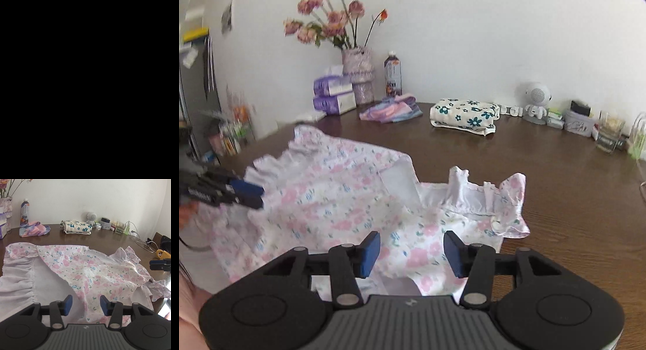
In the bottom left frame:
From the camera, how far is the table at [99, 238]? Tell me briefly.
22.1 inches or so.
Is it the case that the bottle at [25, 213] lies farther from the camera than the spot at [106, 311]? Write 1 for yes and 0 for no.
1
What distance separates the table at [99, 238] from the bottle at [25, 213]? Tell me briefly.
roughly 20.5 inches
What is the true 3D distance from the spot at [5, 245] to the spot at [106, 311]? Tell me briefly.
About 17.8 inches, straight-line.
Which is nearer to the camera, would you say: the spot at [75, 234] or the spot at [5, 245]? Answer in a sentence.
That would be the spot at [5, 245].
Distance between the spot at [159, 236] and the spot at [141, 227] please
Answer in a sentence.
That's roughly 13.0 inches.
